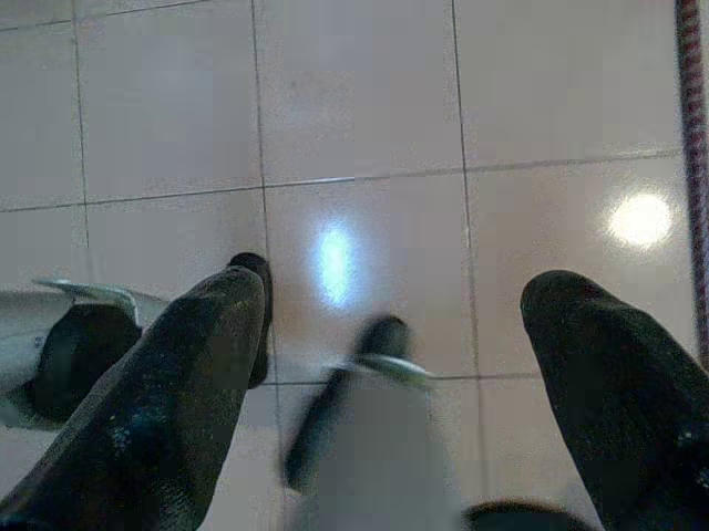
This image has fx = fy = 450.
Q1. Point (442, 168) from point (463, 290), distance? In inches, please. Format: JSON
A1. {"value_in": 7.0}

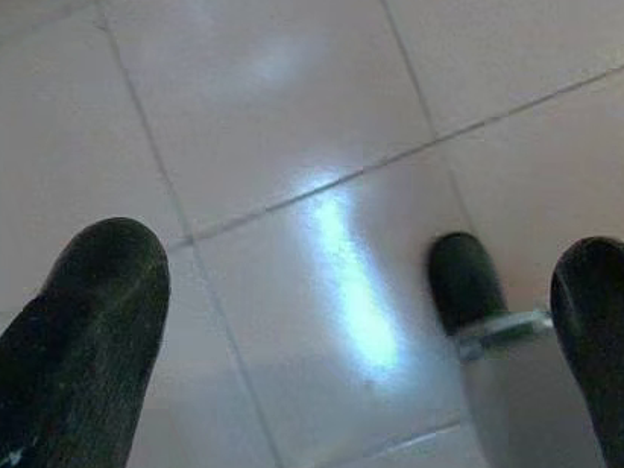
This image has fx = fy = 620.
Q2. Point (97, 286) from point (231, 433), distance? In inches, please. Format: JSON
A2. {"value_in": 25.4}

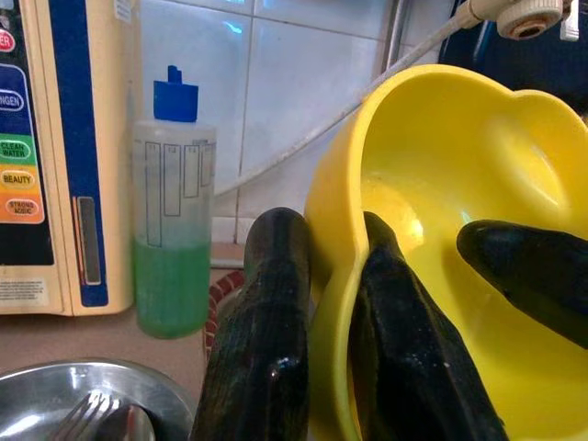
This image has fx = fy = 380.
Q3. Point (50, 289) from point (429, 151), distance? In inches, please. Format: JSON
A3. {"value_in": 10.9}

